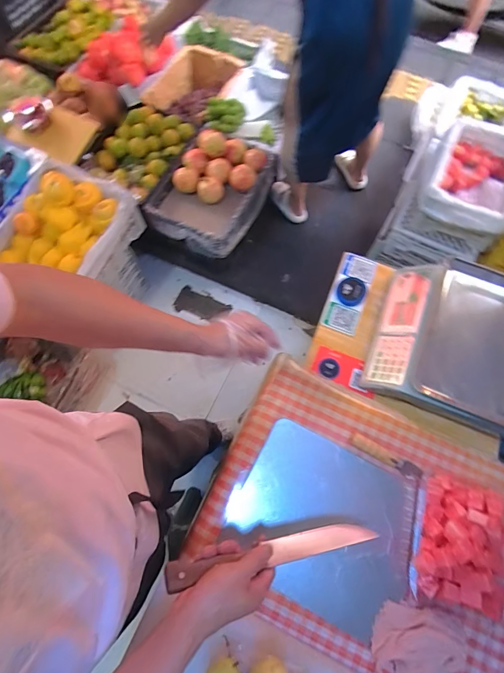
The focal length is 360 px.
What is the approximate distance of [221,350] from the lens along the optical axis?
0.546m

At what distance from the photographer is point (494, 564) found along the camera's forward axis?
517 mm

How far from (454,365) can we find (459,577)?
1.351 feet

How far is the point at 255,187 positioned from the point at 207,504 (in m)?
1.256

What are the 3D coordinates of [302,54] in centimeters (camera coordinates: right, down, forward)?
(14.6, -81.4, 100.4)

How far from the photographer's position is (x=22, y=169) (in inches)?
48.51

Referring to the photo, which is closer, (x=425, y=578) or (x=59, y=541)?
(x=59, y=541)

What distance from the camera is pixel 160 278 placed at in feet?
5.492

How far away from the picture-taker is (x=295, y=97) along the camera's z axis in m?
1.161

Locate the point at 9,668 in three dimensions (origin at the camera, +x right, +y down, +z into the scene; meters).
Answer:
(-0.165, 0.226, 0.253)

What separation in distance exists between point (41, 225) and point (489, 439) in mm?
1443

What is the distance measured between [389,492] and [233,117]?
1477 mm

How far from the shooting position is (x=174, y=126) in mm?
1424

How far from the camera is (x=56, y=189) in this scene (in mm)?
1167

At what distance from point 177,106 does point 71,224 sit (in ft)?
2.396

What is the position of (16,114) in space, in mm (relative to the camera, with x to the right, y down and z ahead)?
(-909, -858, 1376)

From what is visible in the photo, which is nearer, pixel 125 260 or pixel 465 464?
pixel 465 464

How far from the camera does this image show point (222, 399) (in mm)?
1545

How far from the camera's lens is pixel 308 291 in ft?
5.528

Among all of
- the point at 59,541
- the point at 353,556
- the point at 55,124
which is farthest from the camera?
the point at 55,124

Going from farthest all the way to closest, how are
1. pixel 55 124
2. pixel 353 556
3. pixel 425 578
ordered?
pixel 55 124 → pixel 353 556 → pixel 425 578

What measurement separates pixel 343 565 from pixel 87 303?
0.543 metres
